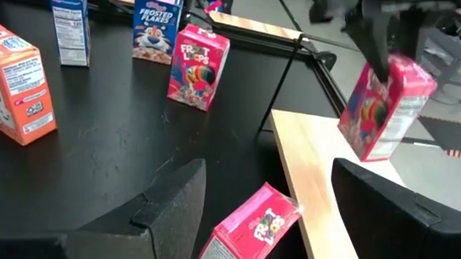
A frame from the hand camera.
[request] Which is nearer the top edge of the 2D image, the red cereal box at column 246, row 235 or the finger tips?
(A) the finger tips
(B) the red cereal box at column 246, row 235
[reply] A
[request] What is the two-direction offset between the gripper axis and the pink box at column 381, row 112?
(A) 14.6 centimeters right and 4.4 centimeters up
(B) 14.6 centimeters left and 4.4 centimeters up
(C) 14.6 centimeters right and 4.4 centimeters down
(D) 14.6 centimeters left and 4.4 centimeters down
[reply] C
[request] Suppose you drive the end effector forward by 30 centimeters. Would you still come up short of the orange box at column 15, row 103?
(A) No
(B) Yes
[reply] A
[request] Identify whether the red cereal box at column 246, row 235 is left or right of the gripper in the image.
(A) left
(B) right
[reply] A
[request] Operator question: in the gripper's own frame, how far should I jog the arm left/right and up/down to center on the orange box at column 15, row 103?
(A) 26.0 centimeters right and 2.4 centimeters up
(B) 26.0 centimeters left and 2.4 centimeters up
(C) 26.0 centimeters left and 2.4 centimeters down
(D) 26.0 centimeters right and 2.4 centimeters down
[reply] C
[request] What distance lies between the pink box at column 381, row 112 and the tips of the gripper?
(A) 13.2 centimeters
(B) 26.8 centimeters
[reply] B
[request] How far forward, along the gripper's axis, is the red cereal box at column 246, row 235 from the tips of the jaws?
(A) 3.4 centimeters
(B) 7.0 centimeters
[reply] B
